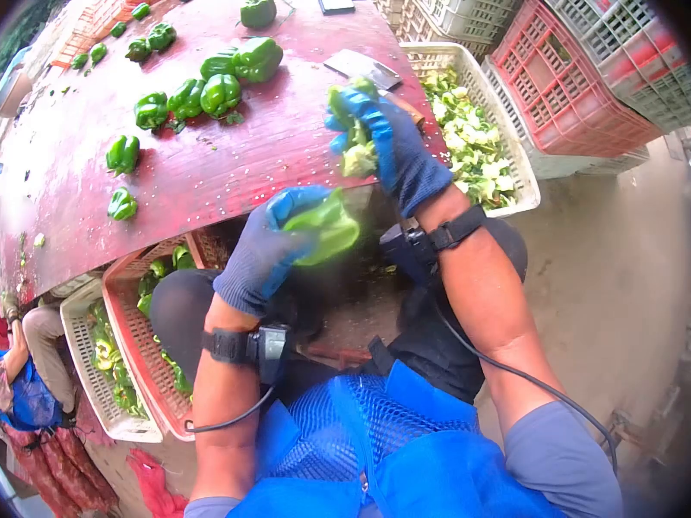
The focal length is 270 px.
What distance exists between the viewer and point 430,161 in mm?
252

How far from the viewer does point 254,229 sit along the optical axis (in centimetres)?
26.1

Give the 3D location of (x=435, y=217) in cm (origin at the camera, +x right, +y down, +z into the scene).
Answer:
(9.5, -4.4, 26.6)

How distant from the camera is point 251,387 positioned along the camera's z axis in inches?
10.59

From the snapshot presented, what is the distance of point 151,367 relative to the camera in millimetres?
546

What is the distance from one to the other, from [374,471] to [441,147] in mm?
490

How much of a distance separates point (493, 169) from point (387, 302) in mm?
475

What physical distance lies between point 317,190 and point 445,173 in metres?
0.143

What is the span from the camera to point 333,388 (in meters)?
0.297

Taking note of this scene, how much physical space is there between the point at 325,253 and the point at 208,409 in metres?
0.229

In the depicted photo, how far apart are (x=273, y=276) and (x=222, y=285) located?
5.7 centimetres

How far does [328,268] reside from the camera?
77.2 cm

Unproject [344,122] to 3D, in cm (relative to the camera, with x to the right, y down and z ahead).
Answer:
(0.0, -16.0, 28.2)

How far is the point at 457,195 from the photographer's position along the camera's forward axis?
261 mm

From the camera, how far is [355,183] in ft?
1.382

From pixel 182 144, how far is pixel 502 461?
0.712 meters

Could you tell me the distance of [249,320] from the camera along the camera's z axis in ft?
0.883

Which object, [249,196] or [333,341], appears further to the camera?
[333,341]

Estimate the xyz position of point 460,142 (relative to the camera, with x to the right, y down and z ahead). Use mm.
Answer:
(269, -271, 535)
